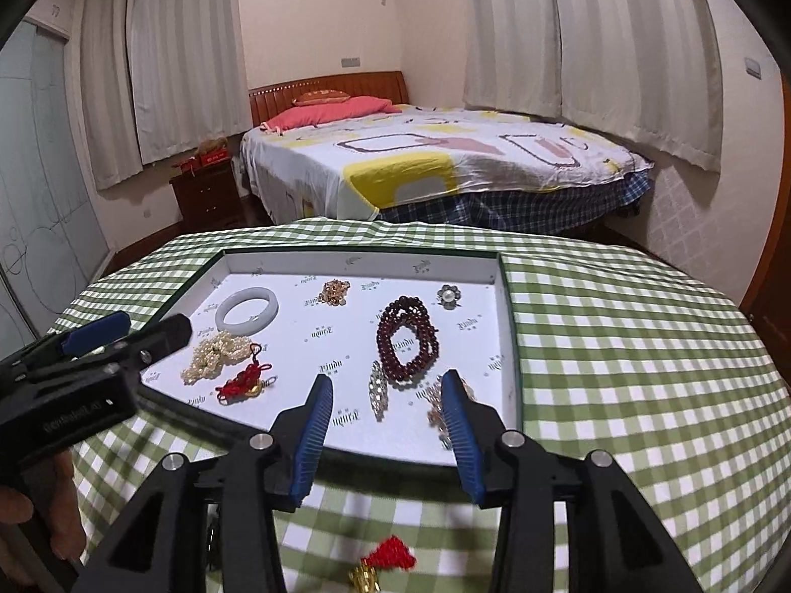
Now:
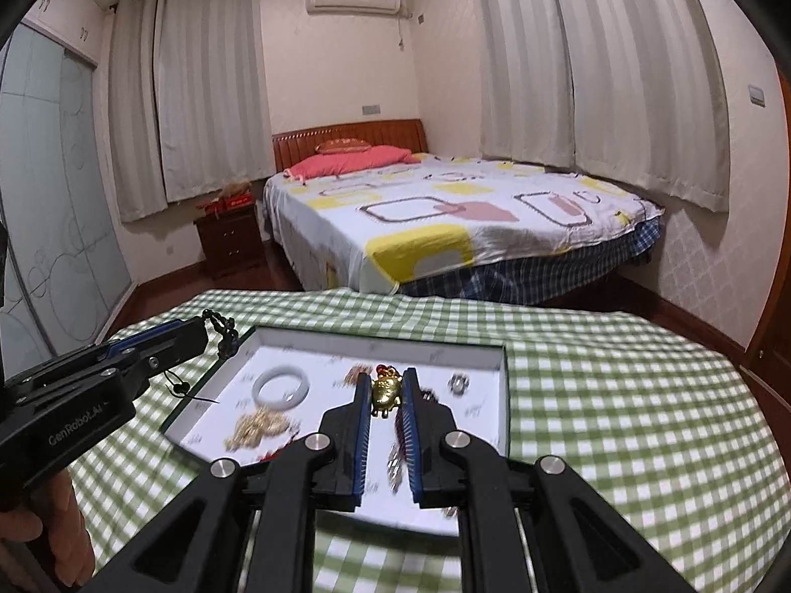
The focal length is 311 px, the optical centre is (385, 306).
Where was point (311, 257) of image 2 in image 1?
[287, 198]
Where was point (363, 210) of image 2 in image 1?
[341, 145]
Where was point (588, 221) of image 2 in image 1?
[576, 164]
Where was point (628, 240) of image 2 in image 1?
[617, 189]
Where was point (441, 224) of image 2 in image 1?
[424, 151]
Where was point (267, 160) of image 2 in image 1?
[244, 114]
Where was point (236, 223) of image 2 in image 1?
[212, 179]
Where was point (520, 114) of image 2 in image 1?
[505, 64]
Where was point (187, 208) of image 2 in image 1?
[162, 169]
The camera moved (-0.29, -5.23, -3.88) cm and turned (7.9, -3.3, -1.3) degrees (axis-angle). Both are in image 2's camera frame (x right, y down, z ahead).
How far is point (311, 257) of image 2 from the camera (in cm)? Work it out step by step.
Match in image 1: (287, 198)
Lens distortion: too large to triangulate
Estimated depth ≈ 94.2 cm
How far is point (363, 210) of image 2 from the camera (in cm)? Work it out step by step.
Match in image 1: (341, 145)
Lens distortion: too large to triangulate
Estimated depth ≈ 77.4 cm
